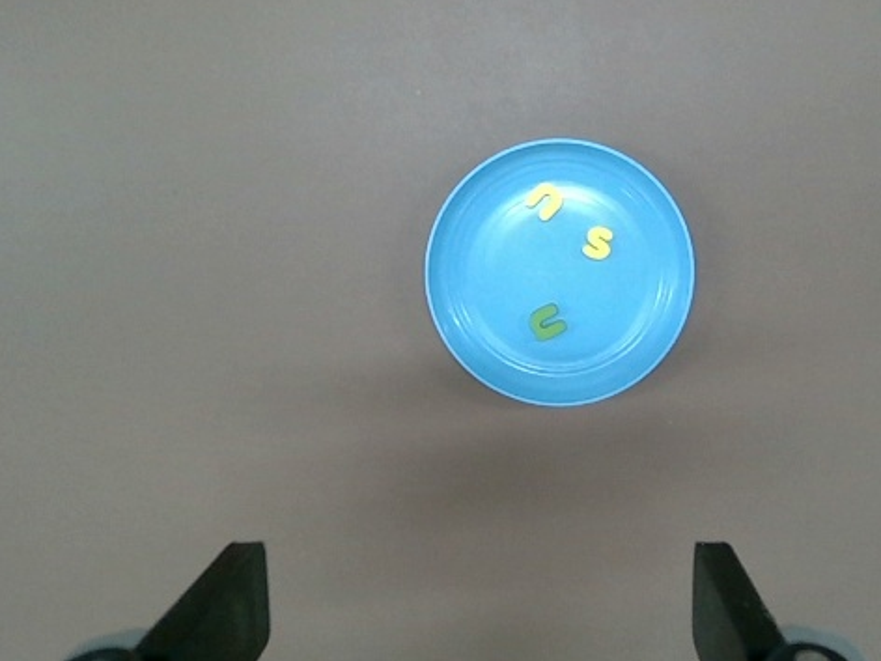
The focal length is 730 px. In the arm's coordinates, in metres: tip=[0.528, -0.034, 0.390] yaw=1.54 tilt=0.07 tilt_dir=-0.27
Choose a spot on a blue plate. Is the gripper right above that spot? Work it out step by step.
Blue plate: pixel (557, 271)
Going straight down, the gripper lands at: (523, 288)
Error right in the picture ≈ 0.026 m
Error up in the picture ≈ 0.012 m
Picture right, in the arm's axes = (cos(yaw), sin(yaw)) = (cos(1.54), sin(1.54)) = (0.031, 1.000)
Picture up, in the arm's axes = (-sin(yaw), cos(yaw)) = (-1.000, 0.031)
Move = error right * picture right + error up * picture up = 0.026 * (0.031, 1.000) + 0.012 * (-1.000, 0.031) = (-0.011, 0.026) m
Target = tip + move = (0.528, -0.034) + (-0.011, 0.026) = (0.517, -0.008) m
Length of the move = sqrt((-0.011)^2 + 0.026^2) = 0.028 m
Lined up (within 0.02 m)? 0.028 >= 0.02, so no
